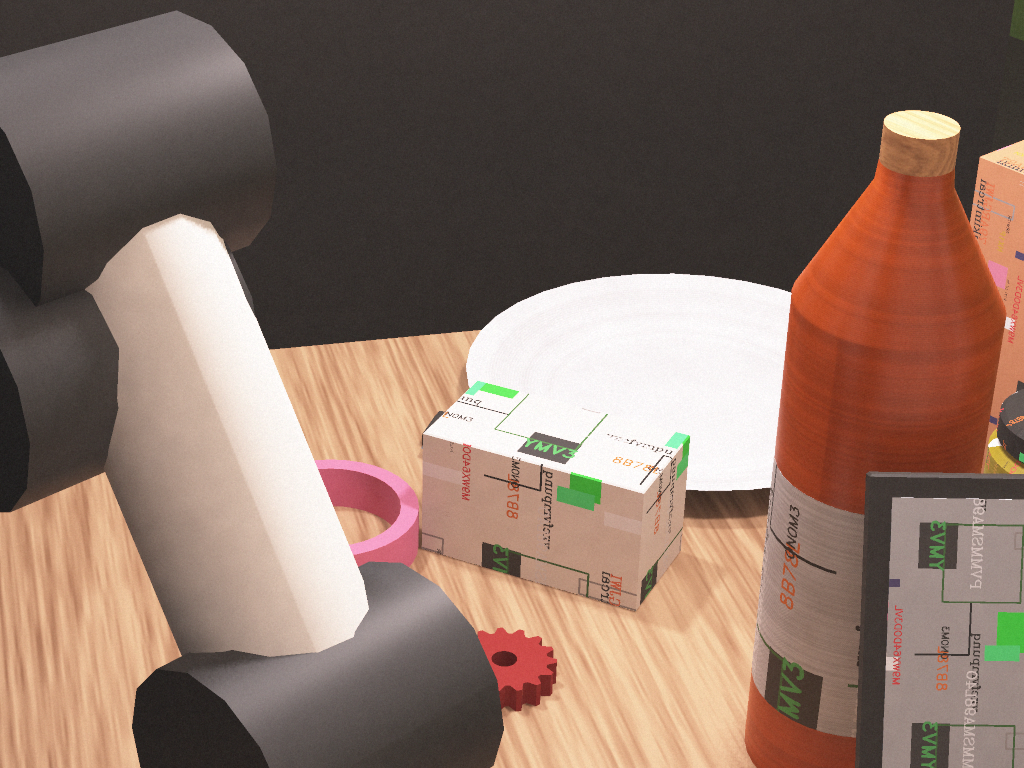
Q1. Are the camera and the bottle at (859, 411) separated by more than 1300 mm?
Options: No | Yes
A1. No

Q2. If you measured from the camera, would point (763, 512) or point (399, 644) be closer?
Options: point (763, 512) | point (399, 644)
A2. point (399, 644)

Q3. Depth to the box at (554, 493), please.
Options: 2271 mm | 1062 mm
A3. 1062 mm

